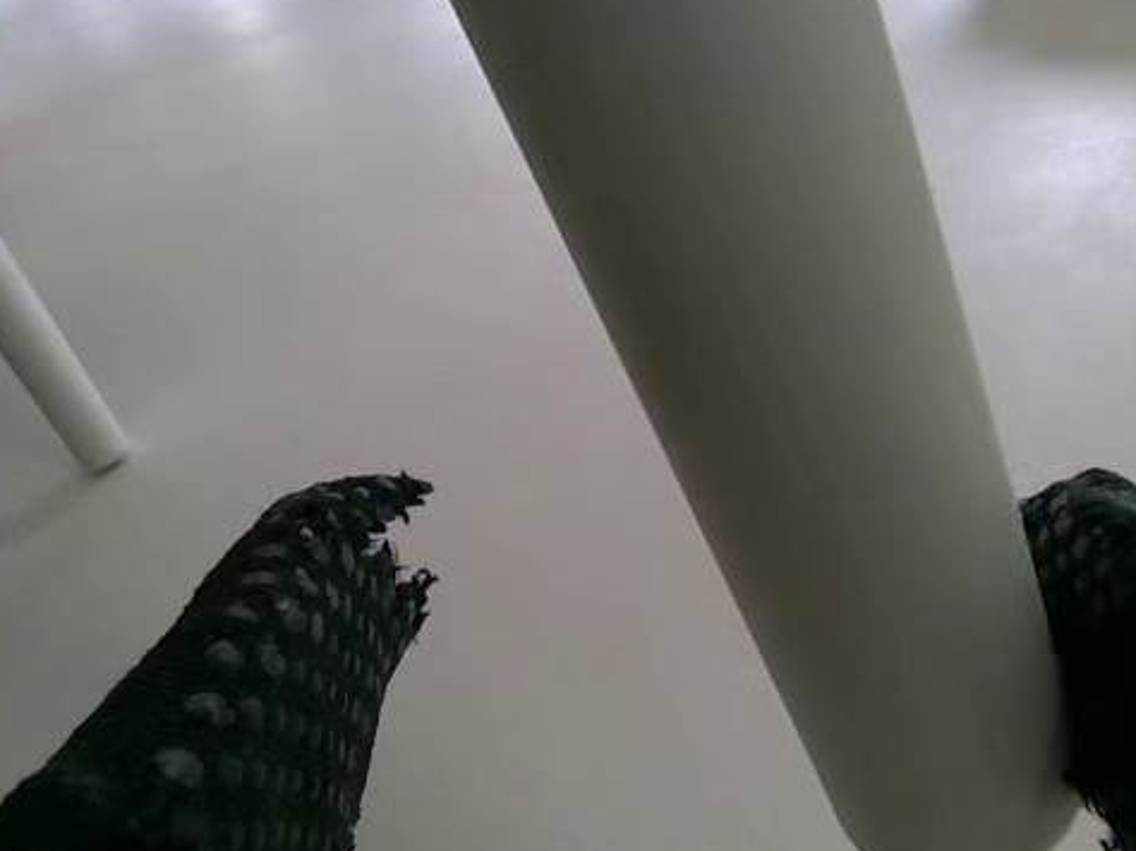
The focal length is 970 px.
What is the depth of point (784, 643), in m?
0.082
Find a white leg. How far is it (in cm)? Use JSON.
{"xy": [681, 41], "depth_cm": 5.8}
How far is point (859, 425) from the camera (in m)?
0.068
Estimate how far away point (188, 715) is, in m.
0.061
